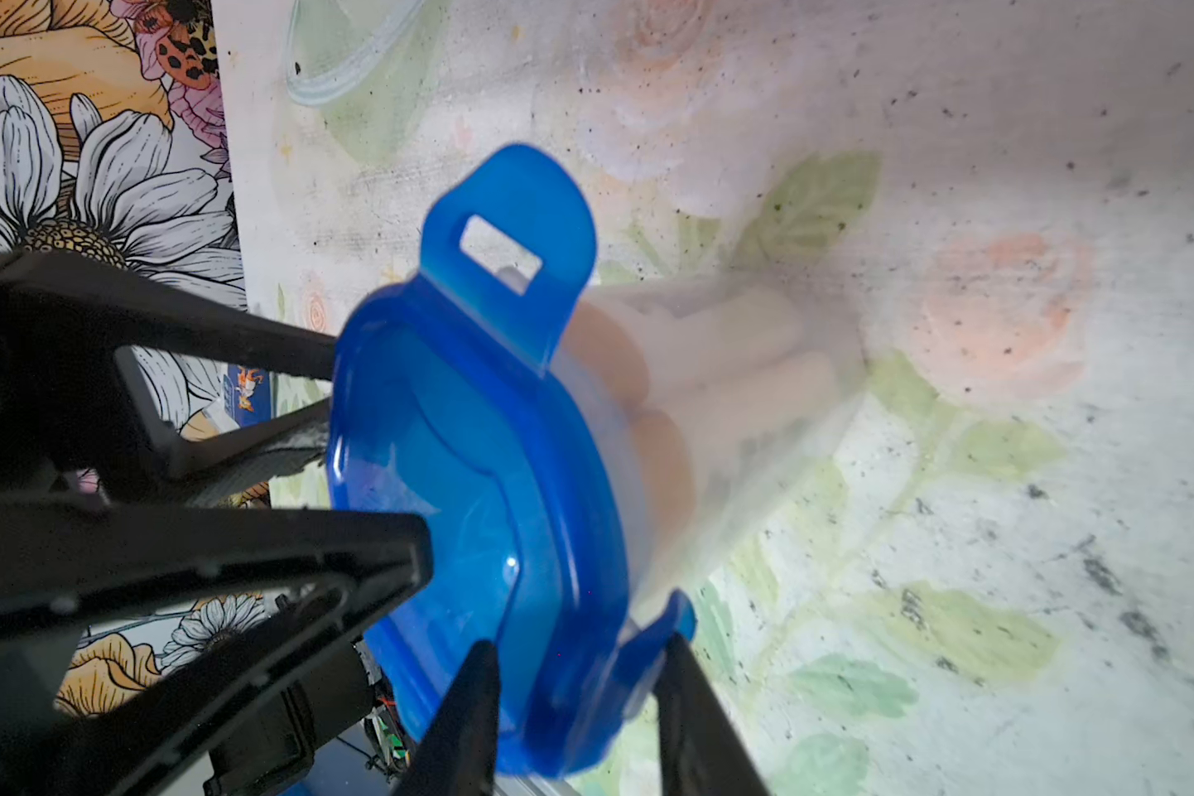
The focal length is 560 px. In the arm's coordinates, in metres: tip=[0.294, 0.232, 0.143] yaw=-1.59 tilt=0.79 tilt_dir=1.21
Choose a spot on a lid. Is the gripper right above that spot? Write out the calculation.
Lid: at (519, 490)
Going straight down, the gripper lands at: (577, 656)
Offset right in the image ≈ -0.011 m
Offset up in the image ≈ 0.027 m
Image right, in the arm's axes = (cos(yaw), sin(yaw)) = (cos(-1.59), sin(-1.59)) = (-0.019, -1.000)
Image up, in the arm's axes = (-sin(yaw), cos(yaw)) = (1.000, -0.019)
Move = offset right * image right + offset up * image up = -0.011 * (-0.019, -1.000) + 0.027 * (1.000, -0.019) = (0.027, 0.010) m
New position = tip + move = (0.294, 0.232) + (0.027, 0.010) = (0.321, 0.242) m
Distance to move = sqrt(0.027^2 + 0.010^2) = 0.029 m
Lined up (within 0.02 m)? 0.029 >= 0.02, so no
